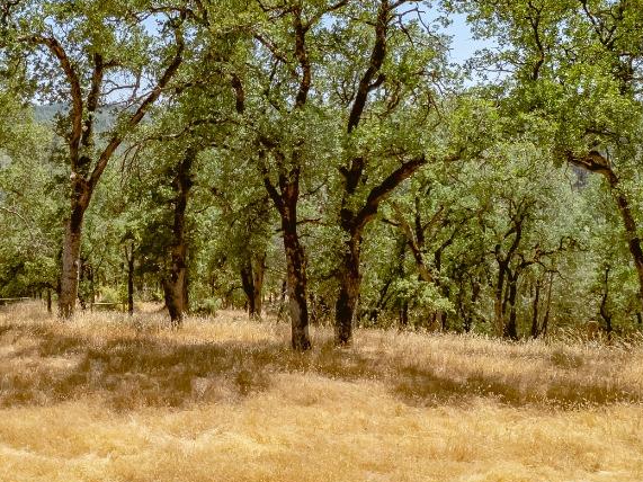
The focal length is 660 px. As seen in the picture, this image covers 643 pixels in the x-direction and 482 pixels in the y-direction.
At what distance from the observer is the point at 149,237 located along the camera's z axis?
2919cm

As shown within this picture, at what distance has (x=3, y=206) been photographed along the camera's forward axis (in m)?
27.1

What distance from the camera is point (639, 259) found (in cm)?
2436

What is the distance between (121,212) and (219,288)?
3229 centimetres

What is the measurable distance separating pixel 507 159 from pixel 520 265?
1068 inches

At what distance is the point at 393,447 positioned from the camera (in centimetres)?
1319

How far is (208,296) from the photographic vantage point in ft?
187

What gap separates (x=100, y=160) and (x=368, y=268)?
22.4m

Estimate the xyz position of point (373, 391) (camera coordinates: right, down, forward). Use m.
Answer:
(1.06, 3.45, 17.02)

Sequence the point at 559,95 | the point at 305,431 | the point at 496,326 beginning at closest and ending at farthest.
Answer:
the point at 305,431
the point at 559,95
the point at 496,326

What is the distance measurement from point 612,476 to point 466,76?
11506 millimetres

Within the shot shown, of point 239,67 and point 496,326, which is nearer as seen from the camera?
point 239,67

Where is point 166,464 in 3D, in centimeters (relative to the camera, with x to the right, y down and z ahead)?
(-278, 373, 1176)

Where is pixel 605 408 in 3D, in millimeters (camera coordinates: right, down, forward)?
(5912, 3387, 15991)

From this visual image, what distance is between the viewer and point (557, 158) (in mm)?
18616

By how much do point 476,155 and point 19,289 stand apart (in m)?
40.5

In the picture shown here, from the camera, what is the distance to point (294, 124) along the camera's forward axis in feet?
55.4

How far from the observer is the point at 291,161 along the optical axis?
691 inches

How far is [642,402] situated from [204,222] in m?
17.8

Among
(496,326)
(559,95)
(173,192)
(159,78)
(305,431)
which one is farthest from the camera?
(496,326)

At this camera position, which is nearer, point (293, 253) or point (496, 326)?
point (293, 253)

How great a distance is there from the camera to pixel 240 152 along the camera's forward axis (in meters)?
17.4

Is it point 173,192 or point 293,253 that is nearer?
point 293,253
